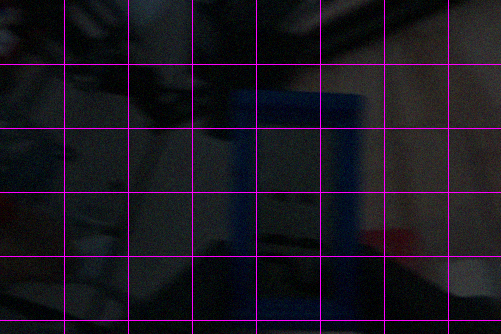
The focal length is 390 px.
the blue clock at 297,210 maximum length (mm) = 59
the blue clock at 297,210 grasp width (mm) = 33
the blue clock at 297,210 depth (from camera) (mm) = 99
